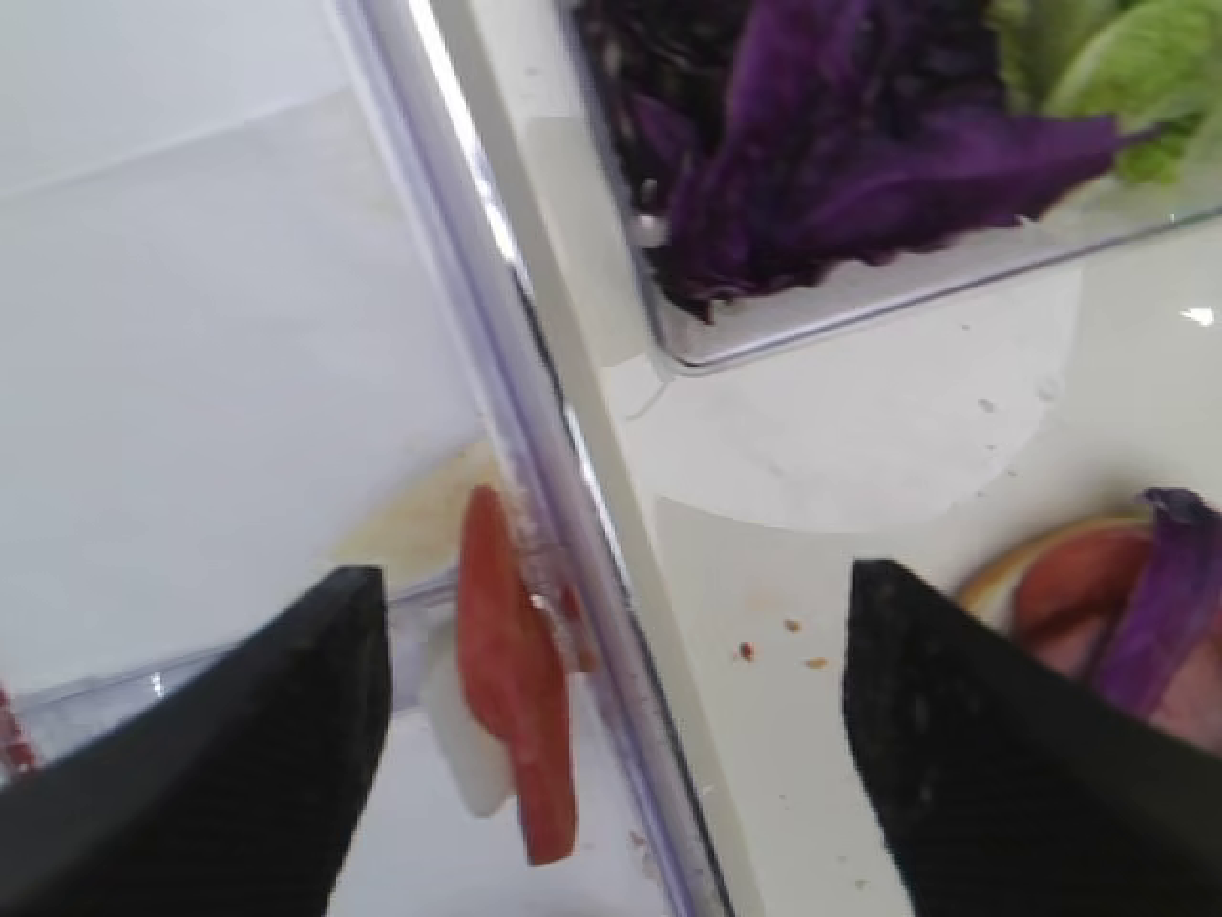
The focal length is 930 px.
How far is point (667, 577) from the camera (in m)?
0.264
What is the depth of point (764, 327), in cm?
24.6
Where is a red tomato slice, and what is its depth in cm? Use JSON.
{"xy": [510, 667], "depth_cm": 21.4}
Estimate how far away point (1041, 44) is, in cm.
20.8
